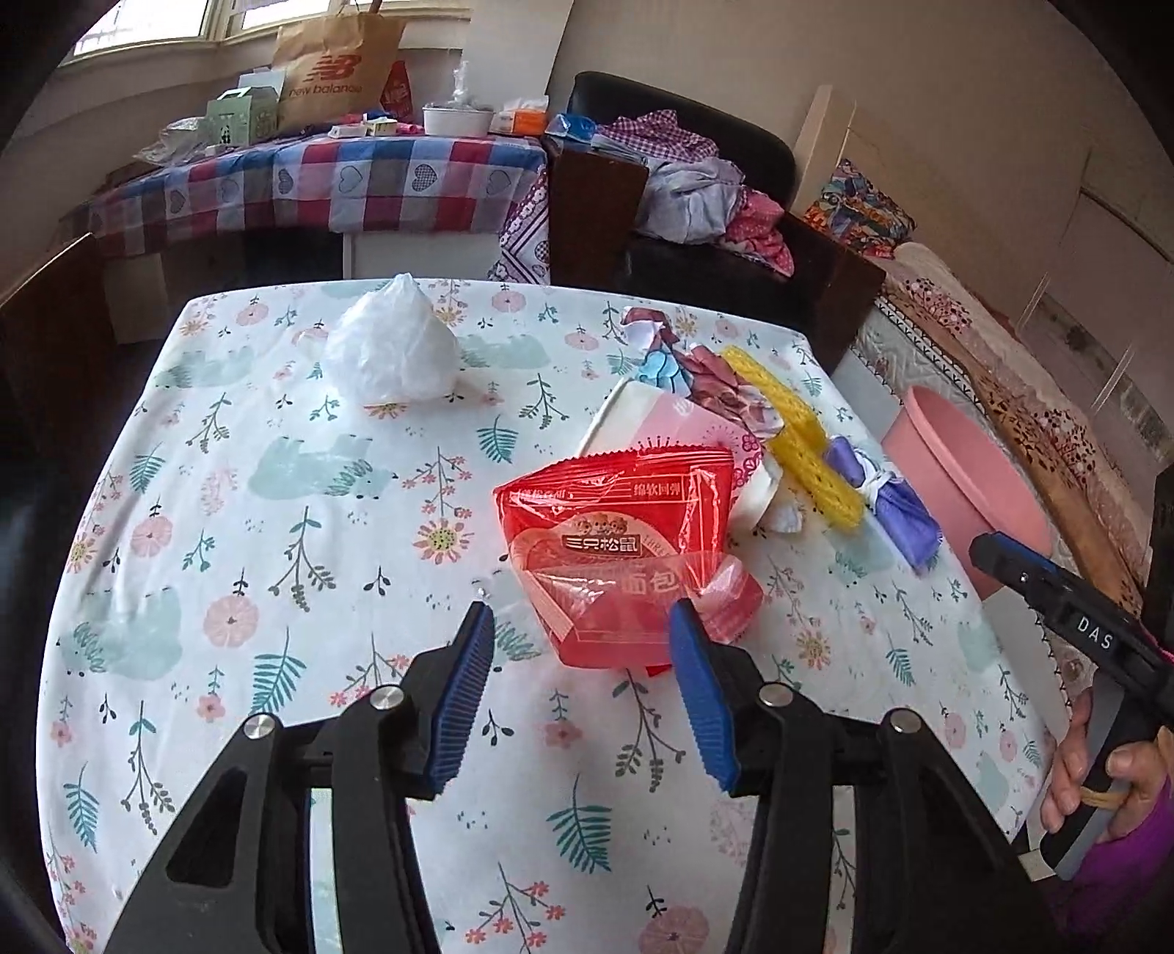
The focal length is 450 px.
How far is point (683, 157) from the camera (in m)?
1.018
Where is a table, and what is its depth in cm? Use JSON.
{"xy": [221, 514], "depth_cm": 14.2}
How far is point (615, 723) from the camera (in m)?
0.138
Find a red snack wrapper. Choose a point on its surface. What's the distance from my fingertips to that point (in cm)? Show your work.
Where the fingertips would meet: pixel (583, 616), depth: about 13.1 cm
Red snack wrapper: pixel (624, 558), depth: about 13.6 cm
Ahead = object depth - fingertip depth = 13.6 - 13.1 = 0.5 cm
Right of the fingertips: about 1.3 cm
Down from the fingertips: about -1.7 cm
Distance = sqrt(ahead^2 + right^2 + down^2) = sqrt(0.5^2 + 1.3^2 + (-1.7)^2) = 2.2 cm
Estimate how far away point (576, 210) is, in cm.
76.2
